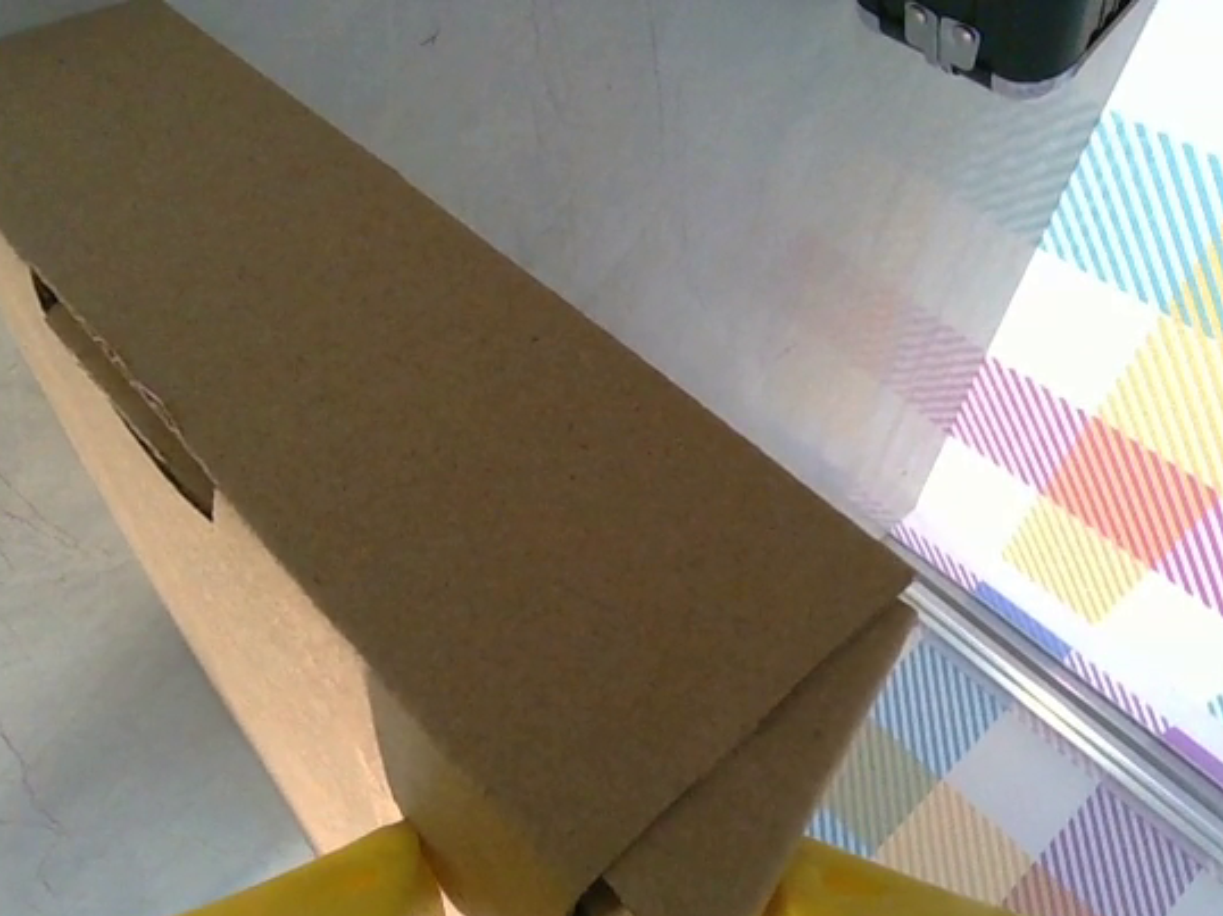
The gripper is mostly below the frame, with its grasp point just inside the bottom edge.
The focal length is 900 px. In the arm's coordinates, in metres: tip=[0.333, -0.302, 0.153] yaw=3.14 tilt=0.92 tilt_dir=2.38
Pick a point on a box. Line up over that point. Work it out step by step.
Box: pixel (419, 498)
Spot straight below the gripper: (15, 259)
Error right in the picture ≈ 0.010 m
Error up in the picture ≈ 0.026 m (measured parallel to the ground, though from here the point appears below the landing spot)
Picture right, in the arm's axes = (cos(yaw), sin(yaw)) = (cos(3.14), sin(3.14)) = (-1.000, 0.002)
Picture up, in the arm's axes = (-sin(yaw), cos(yaw)) = (-0.002, -1.000)
Move = error right × picture right + error up × picture up = 0.010 × (-1.000, 0.002) + 0.026 × (-0.002, -1.000) = (-0.010, -0.026) m
New position = tip + move = (0.333, -0.302) + (-0.010, -0.026) = (0.323, -0.328) m
Distance to move = √((-0.010)² + (-0.026)²) = 0.028 m
Already lined up (within 0.02 m)? 0.028 ≥ 0.02, so no
